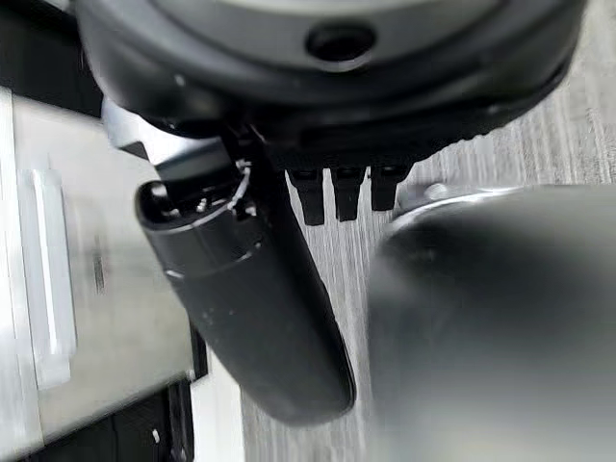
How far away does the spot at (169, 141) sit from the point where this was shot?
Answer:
6.0 cm.
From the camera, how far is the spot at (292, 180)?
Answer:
11.1 cm.
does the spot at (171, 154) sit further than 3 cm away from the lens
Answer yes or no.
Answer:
Yes.
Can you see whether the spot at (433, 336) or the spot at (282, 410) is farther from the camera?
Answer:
The spot at (433, 336).
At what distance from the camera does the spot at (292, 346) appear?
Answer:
8.4 cm.
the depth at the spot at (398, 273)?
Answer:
14.2 cm.
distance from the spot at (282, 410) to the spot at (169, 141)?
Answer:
9.1 cm.
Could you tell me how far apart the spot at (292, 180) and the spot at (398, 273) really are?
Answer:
7.1 cm.
